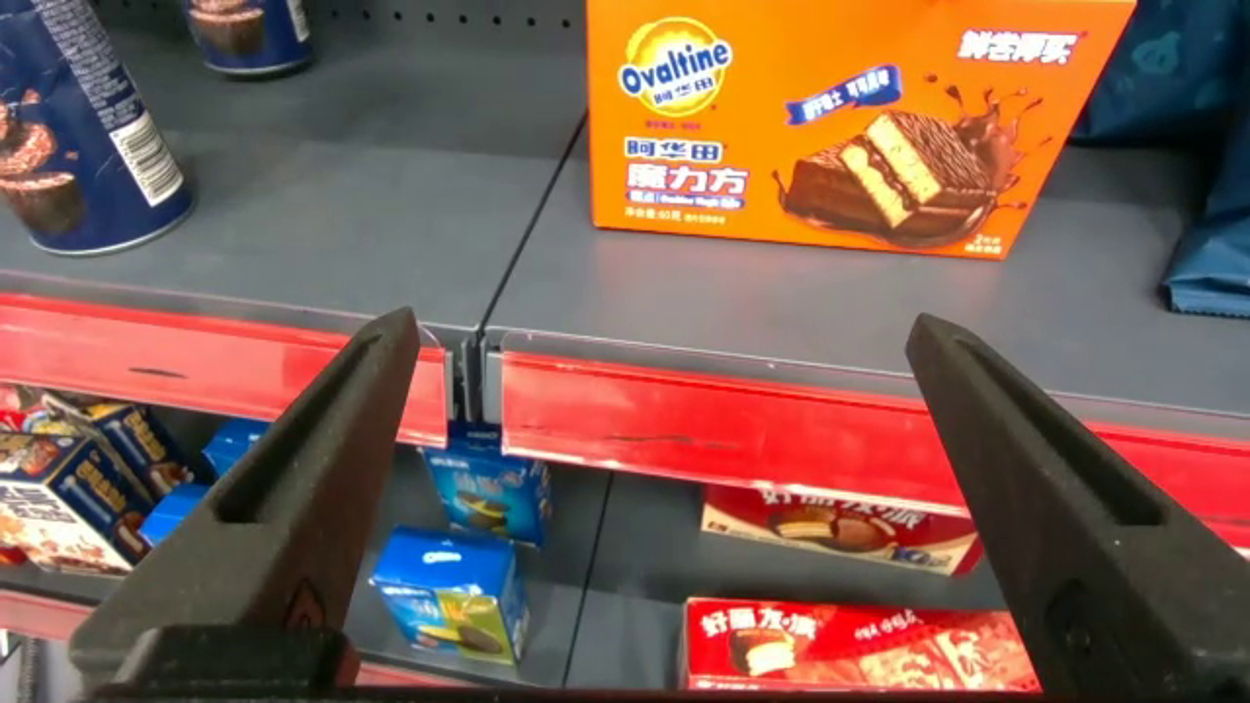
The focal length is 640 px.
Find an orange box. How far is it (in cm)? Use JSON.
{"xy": [860, 118], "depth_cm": 24.7}
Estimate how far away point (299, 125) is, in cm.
36.6
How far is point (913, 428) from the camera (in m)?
0.227
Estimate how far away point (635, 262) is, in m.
0.276
